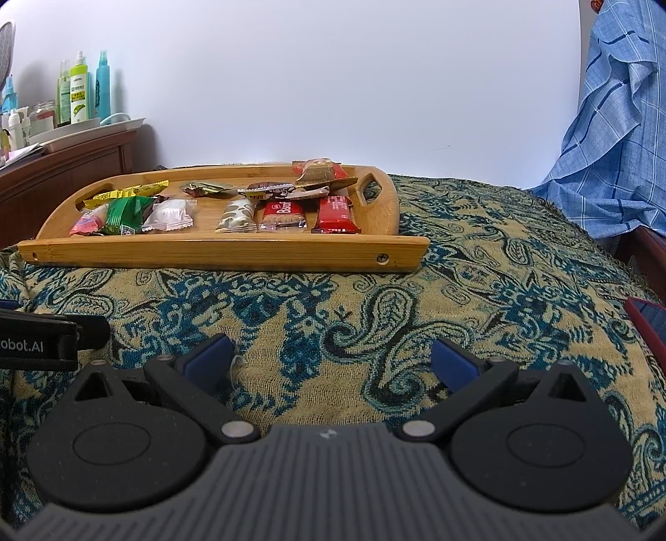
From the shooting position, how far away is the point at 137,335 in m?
0.15

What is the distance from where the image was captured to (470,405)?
6.4cm

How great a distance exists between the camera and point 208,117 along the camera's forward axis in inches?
23.37

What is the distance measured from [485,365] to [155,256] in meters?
0.21

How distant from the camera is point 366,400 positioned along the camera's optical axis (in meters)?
0.13

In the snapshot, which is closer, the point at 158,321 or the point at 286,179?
the point at 158,321

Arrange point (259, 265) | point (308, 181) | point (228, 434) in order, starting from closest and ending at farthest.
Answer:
point (228, 434), point (259, 265), point (308, 181)

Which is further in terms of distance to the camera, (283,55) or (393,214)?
(283,55)

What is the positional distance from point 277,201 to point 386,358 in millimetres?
201

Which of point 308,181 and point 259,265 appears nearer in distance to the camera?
point 259,265

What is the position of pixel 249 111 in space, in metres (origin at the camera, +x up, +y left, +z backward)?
(0.329, 0.172, -0.586)

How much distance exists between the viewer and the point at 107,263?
20.4 centimetres

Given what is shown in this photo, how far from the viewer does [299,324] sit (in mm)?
169

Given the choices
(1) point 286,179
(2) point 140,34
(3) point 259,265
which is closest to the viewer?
(3) point 259,265

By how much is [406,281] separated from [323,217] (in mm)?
81

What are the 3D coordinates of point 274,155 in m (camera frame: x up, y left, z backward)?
(0.239, 0.120, -0.630)

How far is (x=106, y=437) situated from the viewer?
44mm

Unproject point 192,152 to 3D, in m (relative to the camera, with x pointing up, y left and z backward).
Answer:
(0.262, 0.319, -0.635)

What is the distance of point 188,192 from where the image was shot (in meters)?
0.34

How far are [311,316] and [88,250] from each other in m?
0.19

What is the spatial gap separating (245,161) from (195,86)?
0.715 feet

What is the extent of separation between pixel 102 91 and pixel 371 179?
68.0cm

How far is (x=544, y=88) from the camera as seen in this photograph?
49.1cm
